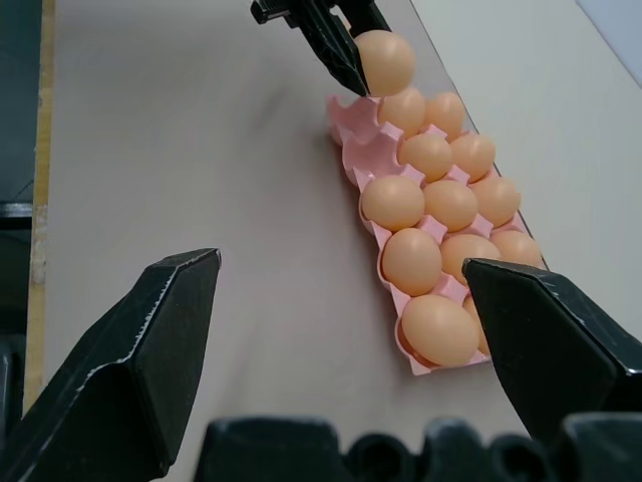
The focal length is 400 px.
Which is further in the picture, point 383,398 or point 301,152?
point 301,152

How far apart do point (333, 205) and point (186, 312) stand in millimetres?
240

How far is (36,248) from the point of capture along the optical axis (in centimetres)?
23.9

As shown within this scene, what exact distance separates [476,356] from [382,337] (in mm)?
60

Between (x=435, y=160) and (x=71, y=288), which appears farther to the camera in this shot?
(x=435, y=160)

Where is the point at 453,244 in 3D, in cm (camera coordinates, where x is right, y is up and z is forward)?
(9.6, -0.3, 27.4)

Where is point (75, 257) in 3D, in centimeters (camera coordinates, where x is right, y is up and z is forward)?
(-14.7, -1.0, 24.1)

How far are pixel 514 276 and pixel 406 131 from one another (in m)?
0.268

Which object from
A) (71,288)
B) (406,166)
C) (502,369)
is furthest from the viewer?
(406,166)

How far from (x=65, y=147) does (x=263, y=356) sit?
0.663ft

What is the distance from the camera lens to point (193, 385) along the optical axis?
0.080 m

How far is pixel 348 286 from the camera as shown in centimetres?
28.0

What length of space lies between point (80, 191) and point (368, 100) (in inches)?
8.94

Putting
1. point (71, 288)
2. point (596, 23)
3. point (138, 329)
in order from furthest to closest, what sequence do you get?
1. point (596, 23)
2. point (71, 288)
3. point (138, 329)

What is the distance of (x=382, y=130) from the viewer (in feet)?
1.033

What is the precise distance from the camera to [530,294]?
75mm

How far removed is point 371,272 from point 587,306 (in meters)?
0.226

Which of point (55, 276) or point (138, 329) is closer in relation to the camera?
point (138, 329)

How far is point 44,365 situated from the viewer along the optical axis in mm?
211

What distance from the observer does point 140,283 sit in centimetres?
7.2

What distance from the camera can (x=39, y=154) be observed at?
271 millimetres

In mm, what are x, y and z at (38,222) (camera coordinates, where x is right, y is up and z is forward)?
(-174, 11, 246)

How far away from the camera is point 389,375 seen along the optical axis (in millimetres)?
255
